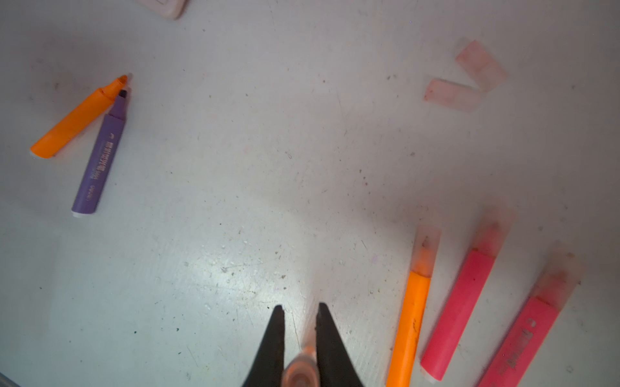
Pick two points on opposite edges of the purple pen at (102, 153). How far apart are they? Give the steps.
Actual size ~ 12.2 cm
Edges: (81, 216), (124, 90)
Size in pixels = sqrt((124 - 81)**2 + (216 - 90)**2) = 133 px
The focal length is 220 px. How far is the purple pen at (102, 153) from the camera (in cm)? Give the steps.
Distance = focal length * actual size / size in pixels = 220 * 12.2 / 133 = 20.2 cm
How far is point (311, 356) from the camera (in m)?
0.185
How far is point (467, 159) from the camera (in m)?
0.171
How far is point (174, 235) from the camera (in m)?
0.206
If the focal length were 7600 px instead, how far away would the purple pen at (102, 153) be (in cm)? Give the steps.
Distance = focal length * actual size / size in pixels = 7600 * 12.2 / 133 = 697.1 cm
